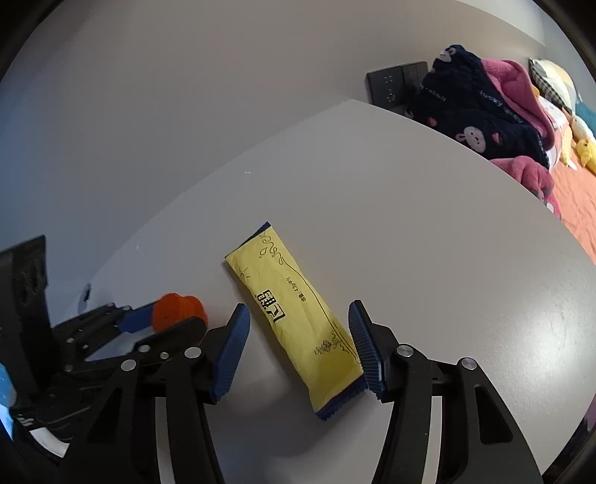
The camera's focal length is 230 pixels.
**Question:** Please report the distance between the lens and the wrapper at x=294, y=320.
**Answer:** The camera is 12.8 centimetres from the wrapper at x=294, y=320.

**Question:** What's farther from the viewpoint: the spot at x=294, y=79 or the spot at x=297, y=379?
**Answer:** The farther one is the spot at x=294, y=79.

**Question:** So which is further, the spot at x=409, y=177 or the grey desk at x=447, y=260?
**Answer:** The spot at x=409, y=177, it's more distant.

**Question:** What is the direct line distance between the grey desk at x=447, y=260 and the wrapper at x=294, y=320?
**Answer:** I'd say 11.2 centimetres.

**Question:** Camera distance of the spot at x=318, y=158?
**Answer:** The depth is 24.1 centimetres.

